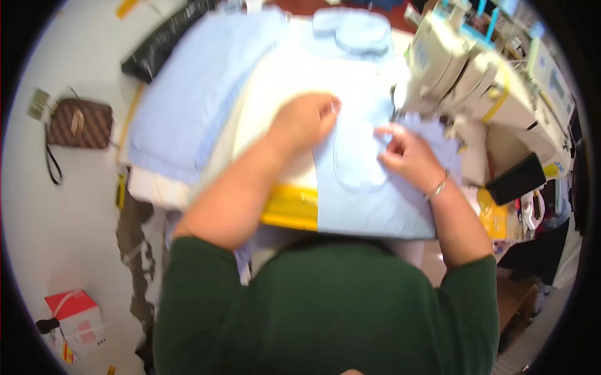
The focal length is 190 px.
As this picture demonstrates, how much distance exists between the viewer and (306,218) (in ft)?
0.995

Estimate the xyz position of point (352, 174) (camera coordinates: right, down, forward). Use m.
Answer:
(0.094, -0.019, 0.305)

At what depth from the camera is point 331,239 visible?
39.6cm

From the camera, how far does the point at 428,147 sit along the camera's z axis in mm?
230

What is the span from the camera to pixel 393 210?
0.291 meters

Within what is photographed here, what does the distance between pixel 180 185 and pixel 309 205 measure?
24.6 cm

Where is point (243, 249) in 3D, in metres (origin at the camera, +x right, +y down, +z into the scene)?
(-0.165, 0.204, 0.578)

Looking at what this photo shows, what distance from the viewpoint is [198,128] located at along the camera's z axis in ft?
1.029

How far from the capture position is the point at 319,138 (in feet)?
0.853

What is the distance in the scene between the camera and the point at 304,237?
1.340 feet

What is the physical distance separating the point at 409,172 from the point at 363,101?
17.1 cm

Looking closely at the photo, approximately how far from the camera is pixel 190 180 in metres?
0.319

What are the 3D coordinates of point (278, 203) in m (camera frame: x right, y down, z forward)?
(-0.027, 0.029, 0.320)

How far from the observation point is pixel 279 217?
0.314m
